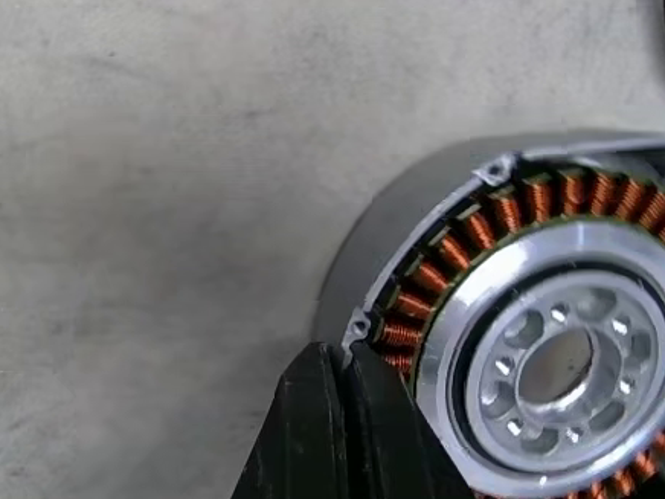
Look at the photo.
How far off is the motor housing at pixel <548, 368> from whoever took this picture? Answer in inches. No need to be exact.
The motor housing at pixel <548, 368> appears at a camera distance of 5 inches.
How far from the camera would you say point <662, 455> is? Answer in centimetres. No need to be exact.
Relative to the camera, point <662, 455> sits at a depth of 13 centimetres.
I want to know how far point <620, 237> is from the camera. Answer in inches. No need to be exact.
The distance between the lens and point <620, 237> is 4 inches.
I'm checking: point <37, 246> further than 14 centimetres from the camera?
No
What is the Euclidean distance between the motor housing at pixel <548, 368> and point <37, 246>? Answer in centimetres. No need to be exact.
A string stretched from the motor housing at pixel <548, 368> to point <37, 246> would measure 9 centimetres.
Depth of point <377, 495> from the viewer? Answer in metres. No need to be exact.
The camera is separated from point <377, 495> by 0.07 metres.
